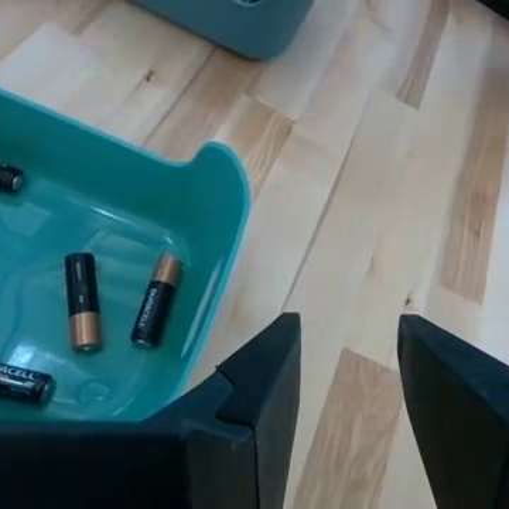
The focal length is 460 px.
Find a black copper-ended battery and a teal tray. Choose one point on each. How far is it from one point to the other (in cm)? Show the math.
Black copper-ended battery: at (146, 334), depth ~ 22.7 cm
Teal tray: at (112, 202), depth ~ 25.5 cm
Gap across the image ~ 7.5 cm
Depth gap = 25.5 - 22.7 = 2.8 cm
Distance = sqrt(gap across the image**2 + depth gap**2) = sqrt(7.5**2 + 2.8**2) = 8.0 cm
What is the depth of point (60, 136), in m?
0.227
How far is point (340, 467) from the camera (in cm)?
24.8
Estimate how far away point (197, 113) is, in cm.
31.0
